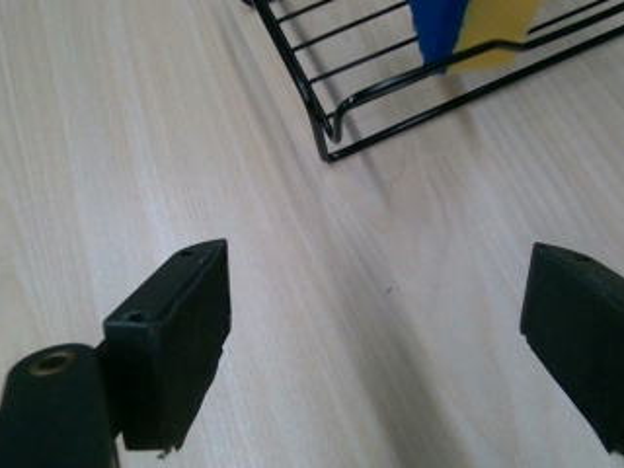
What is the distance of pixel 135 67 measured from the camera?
22.9 cm

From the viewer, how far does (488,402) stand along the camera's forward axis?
0.152 m

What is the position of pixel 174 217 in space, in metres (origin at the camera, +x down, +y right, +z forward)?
(-0.008, -0.062, 0.196)

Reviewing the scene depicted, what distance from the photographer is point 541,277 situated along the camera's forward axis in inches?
3.48

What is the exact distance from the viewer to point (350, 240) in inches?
7.08

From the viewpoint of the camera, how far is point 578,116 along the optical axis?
183mm

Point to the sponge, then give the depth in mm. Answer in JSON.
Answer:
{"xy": [467, 22], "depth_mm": 133}

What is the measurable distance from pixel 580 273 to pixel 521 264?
0.096 m

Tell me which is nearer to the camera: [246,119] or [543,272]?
[543,272]

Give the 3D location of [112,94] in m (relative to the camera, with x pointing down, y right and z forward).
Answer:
(-0.073, -0.104, 0.225)

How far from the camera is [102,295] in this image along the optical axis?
0.188m

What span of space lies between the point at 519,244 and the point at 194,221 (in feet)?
0.461

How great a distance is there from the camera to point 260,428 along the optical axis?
161 millimetres

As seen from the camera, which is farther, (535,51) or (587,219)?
(535,51)

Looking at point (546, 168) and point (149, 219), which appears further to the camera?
point (149, 219)

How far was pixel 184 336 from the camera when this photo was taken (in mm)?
75

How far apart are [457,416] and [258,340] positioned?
0.081 meters

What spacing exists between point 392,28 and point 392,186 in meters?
0.088
